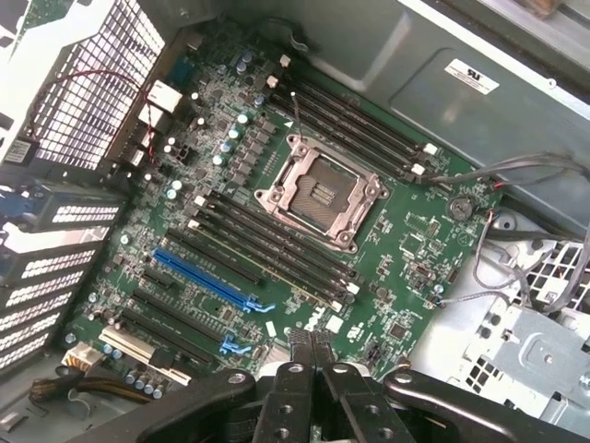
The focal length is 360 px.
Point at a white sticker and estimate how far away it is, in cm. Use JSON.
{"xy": [459, 69], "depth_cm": 21.6}
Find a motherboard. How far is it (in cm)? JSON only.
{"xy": [281, 214], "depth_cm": 32.1}
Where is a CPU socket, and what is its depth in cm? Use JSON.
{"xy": [323, 194], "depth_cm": 32.1}
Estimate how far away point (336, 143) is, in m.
0.320
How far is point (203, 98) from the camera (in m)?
0.316
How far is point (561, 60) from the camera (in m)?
0.174
